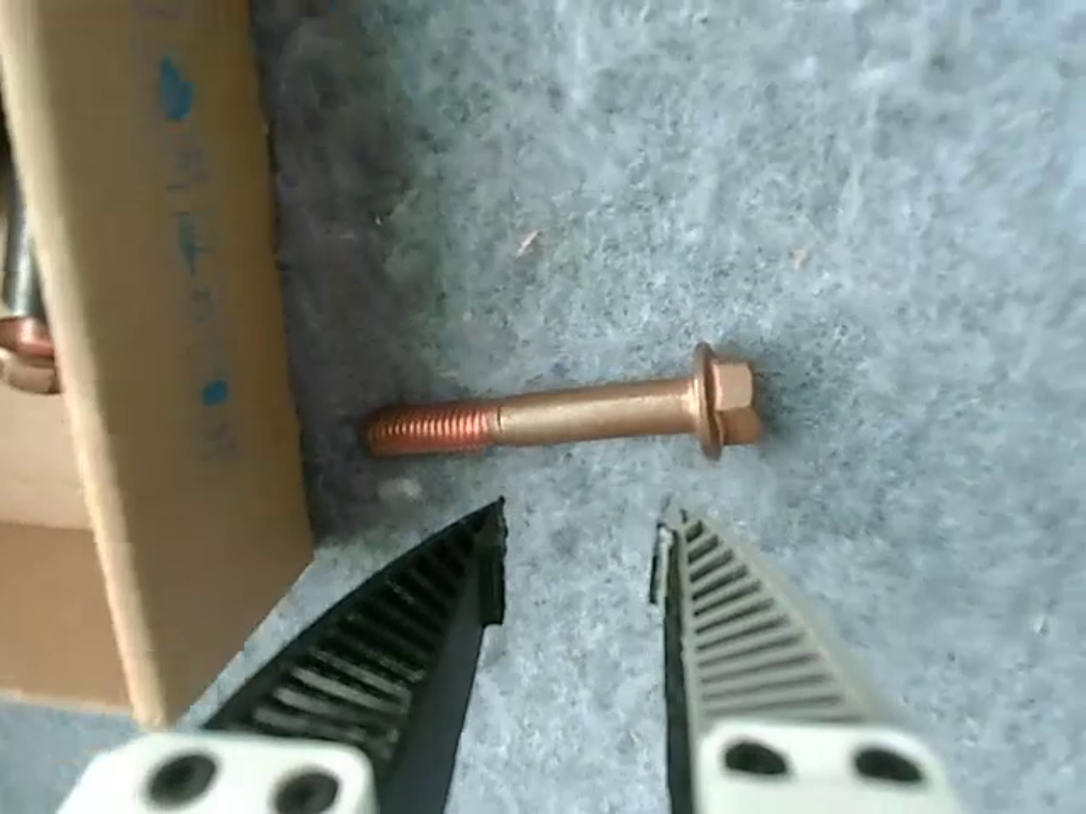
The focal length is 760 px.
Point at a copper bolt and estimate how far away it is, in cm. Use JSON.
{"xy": [560, 412], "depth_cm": 14.0}
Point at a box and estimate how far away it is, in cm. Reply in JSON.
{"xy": [162, 340], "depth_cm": 11.1}
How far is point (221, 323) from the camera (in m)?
0.126
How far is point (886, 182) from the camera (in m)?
0.121
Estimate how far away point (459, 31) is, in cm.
12.5
